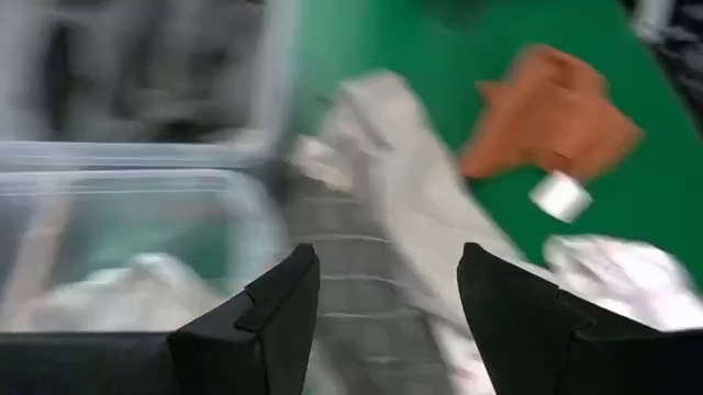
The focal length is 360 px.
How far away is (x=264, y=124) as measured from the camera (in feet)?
0.79

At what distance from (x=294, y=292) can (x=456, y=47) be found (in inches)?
19.89

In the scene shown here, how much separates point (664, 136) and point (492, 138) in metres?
0.26

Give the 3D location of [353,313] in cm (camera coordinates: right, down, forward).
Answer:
(-0.1, 9.2, 29.0)

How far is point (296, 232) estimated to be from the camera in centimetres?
32.7

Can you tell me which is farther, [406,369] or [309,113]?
[309,113]

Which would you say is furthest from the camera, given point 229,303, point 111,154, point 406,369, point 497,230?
point 497,230

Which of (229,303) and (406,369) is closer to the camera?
(229,303)

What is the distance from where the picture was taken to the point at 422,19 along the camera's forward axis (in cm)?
51.9

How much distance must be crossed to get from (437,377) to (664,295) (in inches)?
9.30

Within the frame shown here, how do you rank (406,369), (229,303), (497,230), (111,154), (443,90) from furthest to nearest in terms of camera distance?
1. (443,90)
2. (497,230)
3. (406,369)
4. (111,154)
5. (229,303)

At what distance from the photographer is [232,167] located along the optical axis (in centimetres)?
21.6

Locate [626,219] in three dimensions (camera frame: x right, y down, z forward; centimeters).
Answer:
(30.1, 2.1, 39.0)

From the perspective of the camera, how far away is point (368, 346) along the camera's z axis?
281 mm

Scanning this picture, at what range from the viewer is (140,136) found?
0.24 metres

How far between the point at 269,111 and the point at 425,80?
0.28m

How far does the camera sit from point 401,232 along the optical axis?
315 millimetres

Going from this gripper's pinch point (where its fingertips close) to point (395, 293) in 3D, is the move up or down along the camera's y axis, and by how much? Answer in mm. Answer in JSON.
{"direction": "down", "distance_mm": 58}

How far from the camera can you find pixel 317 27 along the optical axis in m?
0.49

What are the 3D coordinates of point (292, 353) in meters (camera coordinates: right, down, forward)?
(-0.013, 0.033, 0.076)

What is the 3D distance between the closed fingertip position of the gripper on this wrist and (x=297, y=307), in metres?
0.04

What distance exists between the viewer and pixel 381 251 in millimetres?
308

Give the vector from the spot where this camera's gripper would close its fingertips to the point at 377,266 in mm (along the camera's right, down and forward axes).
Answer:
(9, 36, 194)

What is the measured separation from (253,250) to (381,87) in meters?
0.28

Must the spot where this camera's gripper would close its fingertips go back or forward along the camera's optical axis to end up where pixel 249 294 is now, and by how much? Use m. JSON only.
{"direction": "back", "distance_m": 0.037}

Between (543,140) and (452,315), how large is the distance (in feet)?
0.80

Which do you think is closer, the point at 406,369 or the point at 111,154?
the point at 111,154
